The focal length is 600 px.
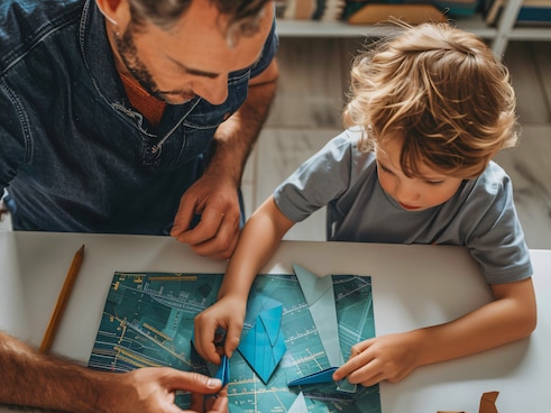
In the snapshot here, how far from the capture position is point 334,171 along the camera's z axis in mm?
1026

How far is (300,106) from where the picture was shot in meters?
2.09

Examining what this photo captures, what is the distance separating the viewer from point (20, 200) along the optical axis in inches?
43.8

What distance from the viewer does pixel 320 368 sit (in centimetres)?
86

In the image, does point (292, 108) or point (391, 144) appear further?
point (292, 108)

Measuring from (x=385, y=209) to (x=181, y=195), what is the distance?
40cm

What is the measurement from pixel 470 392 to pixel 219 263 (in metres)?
0.43

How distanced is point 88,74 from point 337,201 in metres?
0.50

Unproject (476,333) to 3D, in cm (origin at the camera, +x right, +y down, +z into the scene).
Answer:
(30, 19, 88)

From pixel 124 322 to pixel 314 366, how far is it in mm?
290

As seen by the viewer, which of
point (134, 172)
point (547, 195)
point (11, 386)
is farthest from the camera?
point (547, 195)

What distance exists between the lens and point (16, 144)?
33.5 inches

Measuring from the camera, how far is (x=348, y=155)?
1.02m

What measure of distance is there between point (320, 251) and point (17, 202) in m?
0.58

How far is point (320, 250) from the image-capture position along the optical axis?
984mm

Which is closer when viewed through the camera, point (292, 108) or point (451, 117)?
point (451, 117)

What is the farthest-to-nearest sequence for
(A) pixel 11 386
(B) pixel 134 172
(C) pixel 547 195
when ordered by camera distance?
(C) pixel 547 195 > (B) pixel 134 172 > (A) pixel 11 386

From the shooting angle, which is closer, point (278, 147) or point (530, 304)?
point (530, 304)

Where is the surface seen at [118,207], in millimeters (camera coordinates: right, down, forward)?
(-288, 1, 1106)

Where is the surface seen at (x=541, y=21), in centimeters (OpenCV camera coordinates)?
(86, -60, 195)

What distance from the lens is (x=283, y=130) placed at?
6.65 ft

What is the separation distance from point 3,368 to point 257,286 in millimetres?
378

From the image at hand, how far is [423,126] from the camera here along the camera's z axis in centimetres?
86
